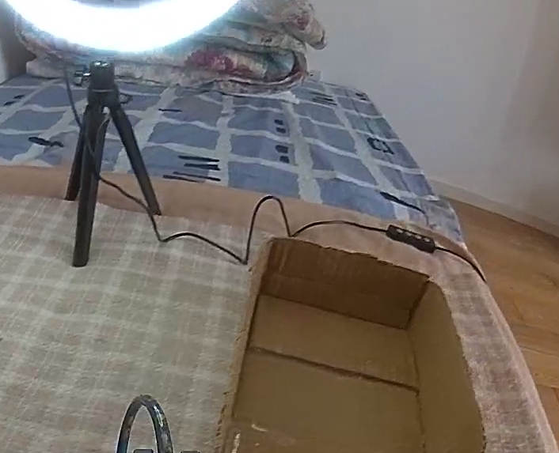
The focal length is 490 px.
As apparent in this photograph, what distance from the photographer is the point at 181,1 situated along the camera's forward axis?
392 mm

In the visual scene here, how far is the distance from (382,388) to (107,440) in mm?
227

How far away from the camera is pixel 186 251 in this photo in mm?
505

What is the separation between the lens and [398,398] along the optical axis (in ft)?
1.25

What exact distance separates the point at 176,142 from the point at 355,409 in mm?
605

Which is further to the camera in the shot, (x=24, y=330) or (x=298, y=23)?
(x=298, y=23)

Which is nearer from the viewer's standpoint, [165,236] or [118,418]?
[118,418]

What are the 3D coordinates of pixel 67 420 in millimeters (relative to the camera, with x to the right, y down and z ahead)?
(-142, 131, 290)

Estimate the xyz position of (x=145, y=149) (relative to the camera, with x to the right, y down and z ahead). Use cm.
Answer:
(-21.6, -13.3, 78.8)

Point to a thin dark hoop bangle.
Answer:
(145, 426)

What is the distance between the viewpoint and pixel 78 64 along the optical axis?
44.18 inches

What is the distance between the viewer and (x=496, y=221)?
70.97 inches

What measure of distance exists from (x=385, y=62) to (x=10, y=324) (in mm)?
1571

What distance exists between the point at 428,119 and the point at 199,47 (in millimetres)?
938

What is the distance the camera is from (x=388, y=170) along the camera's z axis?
38.04 inches

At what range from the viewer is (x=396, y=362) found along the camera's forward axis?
0.42 m

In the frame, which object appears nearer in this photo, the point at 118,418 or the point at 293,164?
the point at 118,418

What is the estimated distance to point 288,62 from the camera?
1.18 meters
